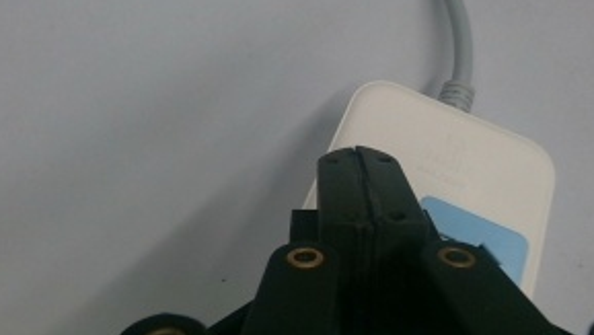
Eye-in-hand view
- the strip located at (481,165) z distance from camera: 14.0 centimetres
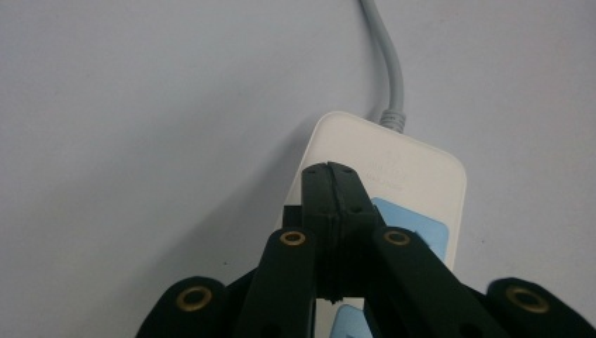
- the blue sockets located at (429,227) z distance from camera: 12.3 centimetres
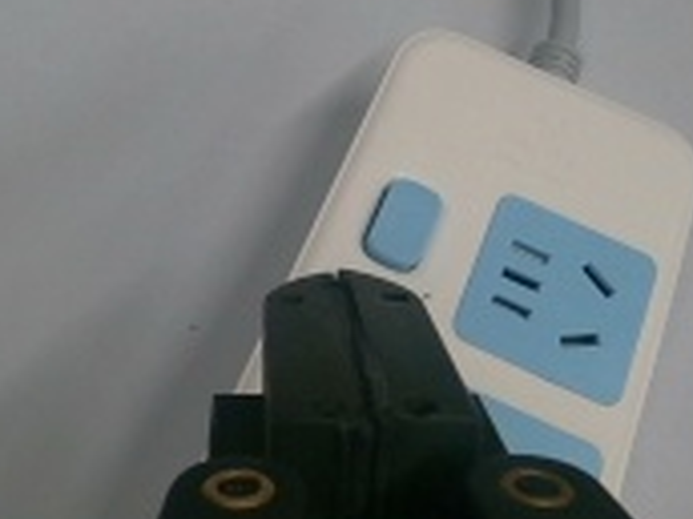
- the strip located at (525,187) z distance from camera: 18.3 centimetres
